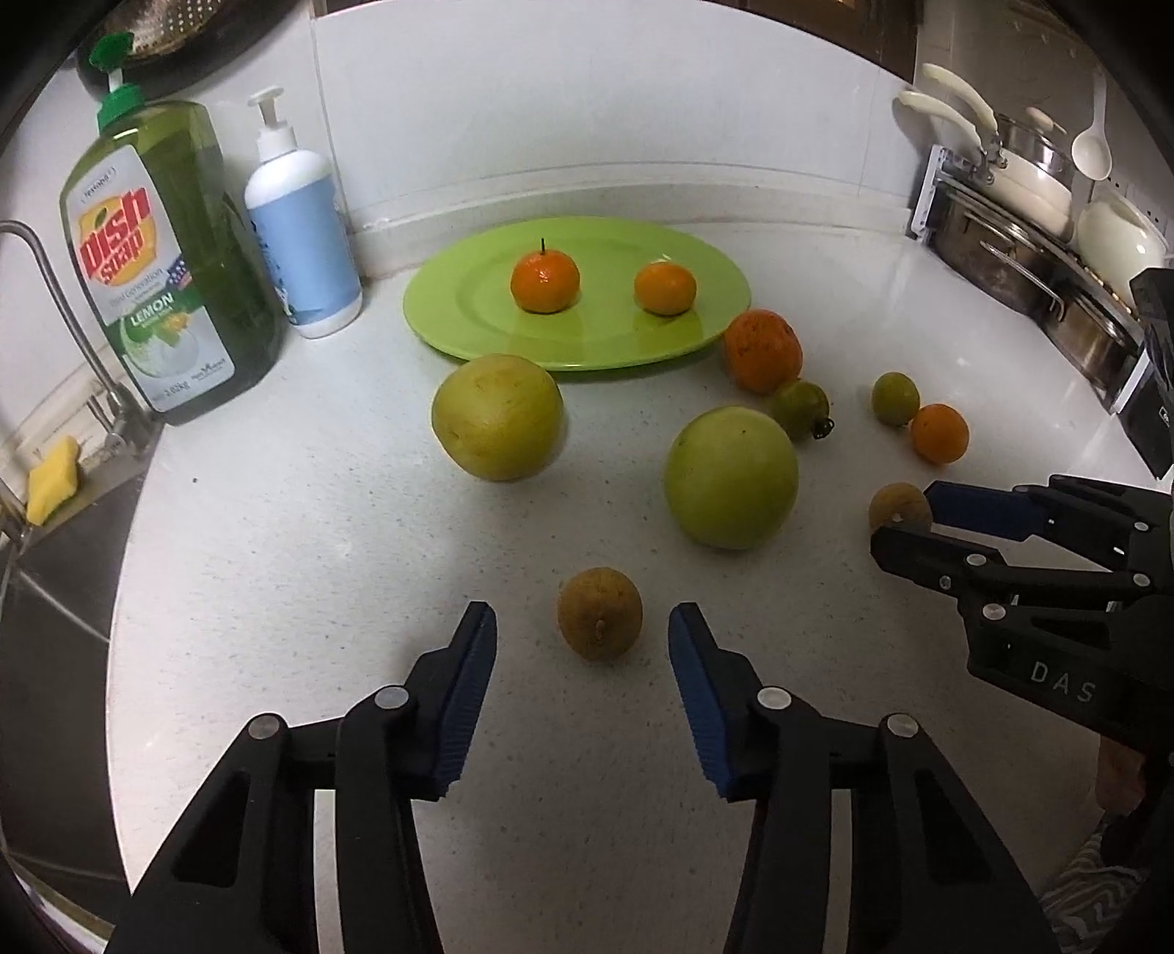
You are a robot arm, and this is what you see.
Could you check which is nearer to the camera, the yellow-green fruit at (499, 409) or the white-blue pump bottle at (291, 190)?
Closer: the yellow-green fruit

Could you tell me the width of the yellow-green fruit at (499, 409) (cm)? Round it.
5 centimetres

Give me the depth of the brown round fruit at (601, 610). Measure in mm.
Maybe 124 millimetres.

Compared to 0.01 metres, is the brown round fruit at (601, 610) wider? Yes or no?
Yes

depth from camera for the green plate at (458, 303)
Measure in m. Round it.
Maybe 0.25 metres.

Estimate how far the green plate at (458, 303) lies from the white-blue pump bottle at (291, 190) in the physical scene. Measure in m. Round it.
Somewhere around 0.14 metres.

